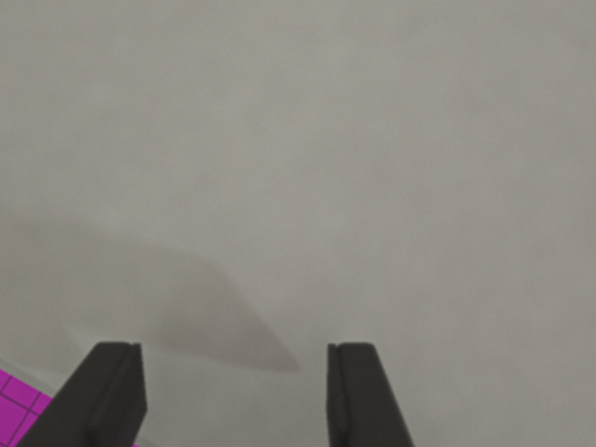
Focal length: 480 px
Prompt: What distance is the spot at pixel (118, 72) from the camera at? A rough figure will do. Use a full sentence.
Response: The depth of the spot at pixel (118, 72) is 12 cm.

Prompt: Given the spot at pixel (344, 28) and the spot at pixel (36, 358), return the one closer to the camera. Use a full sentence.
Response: When the spot at pixel (344, 28) and the spot at pixel (36, 358) are compared by distance to the camera, the closer is the spot at pixel (36, 358).

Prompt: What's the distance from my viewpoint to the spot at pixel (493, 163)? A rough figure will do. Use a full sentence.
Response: The scene depth at the spot at pixel (493, 163) is 11 cm.

